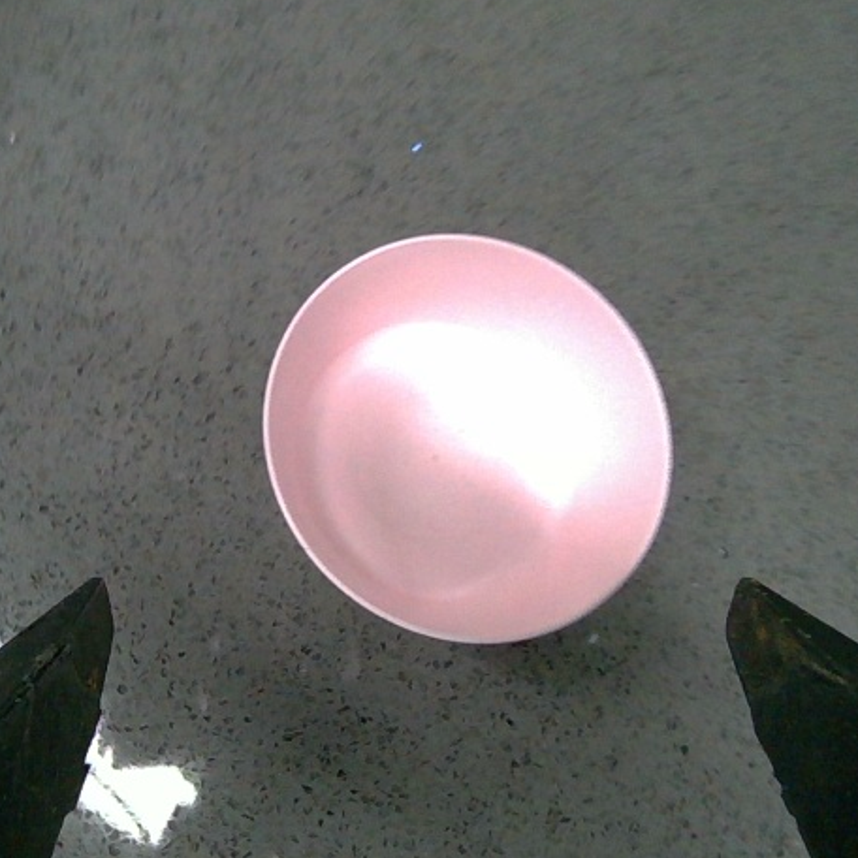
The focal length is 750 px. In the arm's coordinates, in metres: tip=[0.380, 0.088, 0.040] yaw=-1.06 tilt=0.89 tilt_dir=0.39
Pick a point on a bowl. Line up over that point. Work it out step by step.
Bowl: at (467, 429)
Going straight down, the gripper lands at: (300, 660)
Error right in the image ≈ 0.055 m
Error up in the image ≈ 0.077 m
Image right, in the arm's axes = (cos(yaw), sin(yaw)) = (cos(-1.06), sin(-1.06)) = (0.489, -0.872)
Image up, in the arm's axes = (-sin(yaw), cos(yaw)) = (0.872, 0.489)
Move = error right × image right + error up × image up = 0.055 × (0.489, -0.872) + 0.077 × (0.872, 0.489) = (0.094, -0.010) m
New position = tip + move = (0.380, 0.088) + (0.094, -0.010) = (0.474, 0.078) m
Distance to move = √(0.094² + (-0.010)²) = 0.095 m
Lined up already (within 0.02 m)? 0.095 ≥ 0.02, so no
